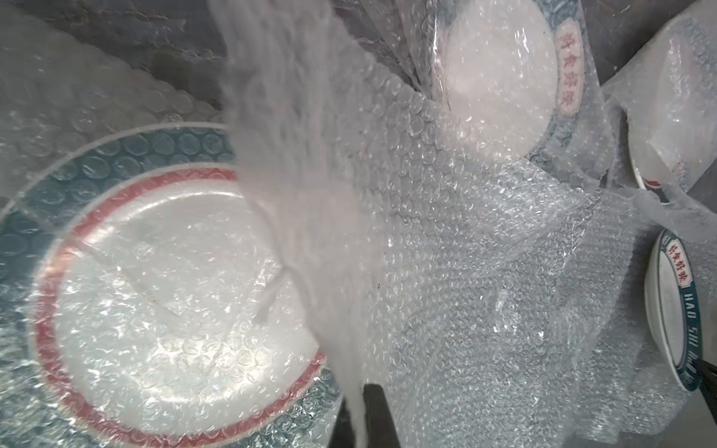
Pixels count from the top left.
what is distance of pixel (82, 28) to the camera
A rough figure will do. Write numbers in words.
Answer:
One hundred fifty-five millimetres
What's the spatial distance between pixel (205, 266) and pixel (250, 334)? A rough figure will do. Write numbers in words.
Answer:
Fifty-one millimetres
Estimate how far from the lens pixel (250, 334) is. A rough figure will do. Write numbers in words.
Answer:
Two hundred one millimetres
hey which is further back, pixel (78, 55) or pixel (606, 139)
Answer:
Pixel (606, 139)
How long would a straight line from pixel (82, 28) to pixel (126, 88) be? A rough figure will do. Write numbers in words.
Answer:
Twenty-nine millimetres
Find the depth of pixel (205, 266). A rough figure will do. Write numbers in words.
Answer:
One hundred eighty-six millimetres
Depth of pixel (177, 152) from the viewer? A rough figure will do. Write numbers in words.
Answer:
One hundred seventy-five millimetres
